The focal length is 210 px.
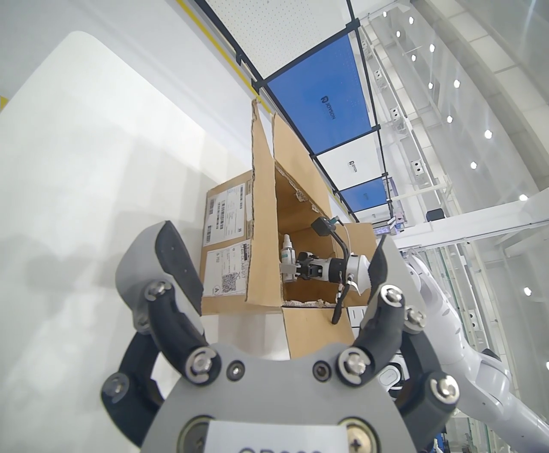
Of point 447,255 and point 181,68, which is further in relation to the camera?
point 447,255

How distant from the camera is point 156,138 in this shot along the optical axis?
13.39 inches

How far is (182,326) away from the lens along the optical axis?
71 mm

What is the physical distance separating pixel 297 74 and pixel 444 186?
5.13 meters

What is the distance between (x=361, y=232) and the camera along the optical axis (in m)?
0.55

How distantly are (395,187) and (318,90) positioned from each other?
423.1 centimetres

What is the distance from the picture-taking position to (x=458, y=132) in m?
5.22

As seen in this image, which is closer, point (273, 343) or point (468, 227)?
point (273, 343)

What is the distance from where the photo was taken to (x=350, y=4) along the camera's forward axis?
5.208ft

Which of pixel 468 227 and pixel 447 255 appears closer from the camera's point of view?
pixel 468 227

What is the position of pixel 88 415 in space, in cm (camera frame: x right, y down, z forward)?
(-19.7, 19.4, 18.8)

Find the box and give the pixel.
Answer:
(260, 215)

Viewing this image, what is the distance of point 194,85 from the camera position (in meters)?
1.36

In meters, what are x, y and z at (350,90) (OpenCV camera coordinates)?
(0.825, -1.574, 2.311)

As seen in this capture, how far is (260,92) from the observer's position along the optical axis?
7.546 ft

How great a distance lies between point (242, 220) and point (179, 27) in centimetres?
185.5

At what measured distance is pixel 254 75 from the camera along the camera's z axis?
2.12m

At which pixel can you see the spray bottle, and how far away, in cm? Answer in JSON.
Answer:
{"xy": [288, 250], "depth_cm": 48.1}

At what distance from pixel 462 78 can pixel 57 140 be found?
7.36 meters
